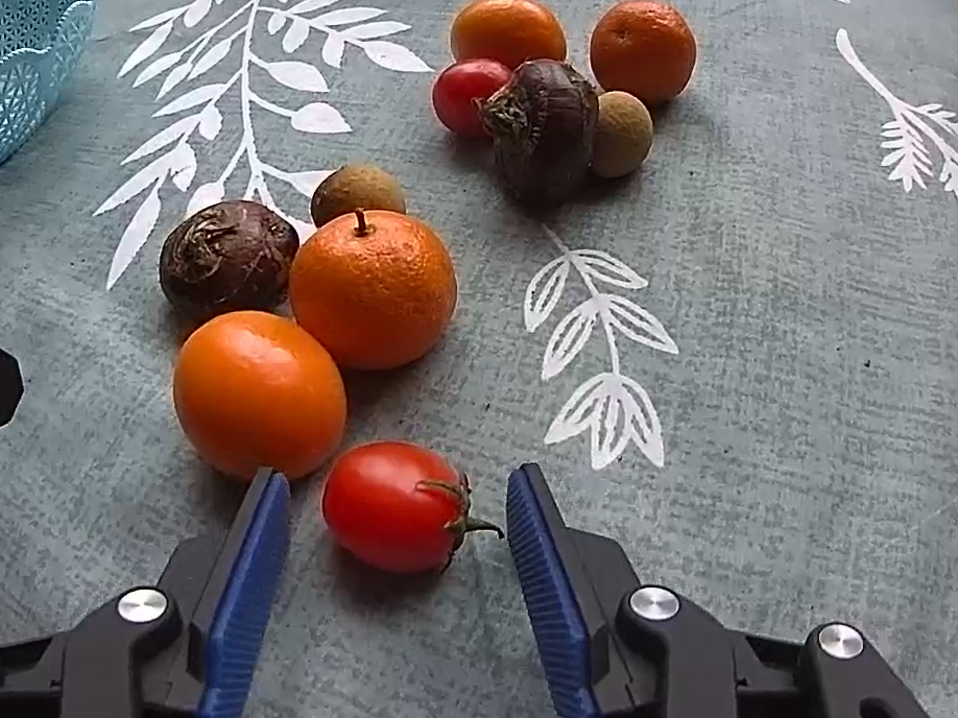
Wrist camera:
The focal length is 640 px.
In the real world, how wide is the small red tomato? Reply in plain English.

roughly 27 mm

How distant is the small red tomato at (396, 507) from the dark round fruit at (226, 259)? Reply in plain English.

Straight line: 87 mm.

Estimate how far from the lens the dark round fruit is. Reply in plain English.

Roughly 168 mm.

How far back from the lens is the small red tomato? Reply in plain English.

It's about 113 mm away.

